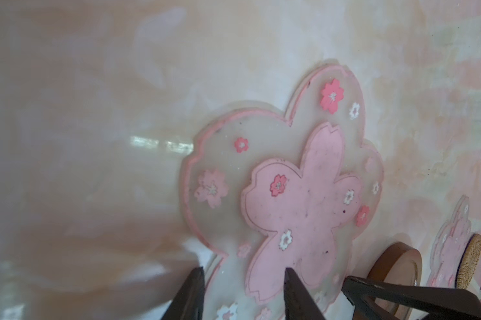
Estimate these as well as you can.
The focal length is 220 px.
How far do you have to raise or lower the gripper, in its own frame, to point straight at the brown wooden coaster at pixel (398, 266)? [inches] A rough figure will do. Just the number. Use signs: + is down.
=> 3
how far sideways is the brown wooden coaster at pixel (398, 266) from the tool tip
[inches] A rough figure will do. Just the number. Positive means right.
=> 5
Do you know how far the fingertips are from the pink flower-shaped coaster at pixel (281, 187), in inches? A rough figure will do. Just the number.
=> 2
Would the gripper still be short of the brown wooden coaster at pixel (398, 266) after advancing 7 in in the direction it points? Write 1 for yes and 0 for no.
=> 0
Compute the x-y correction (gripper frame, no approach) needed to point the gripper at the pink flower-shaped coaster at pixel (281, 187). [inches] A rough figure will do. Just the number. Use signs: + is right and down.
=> [1, -1]
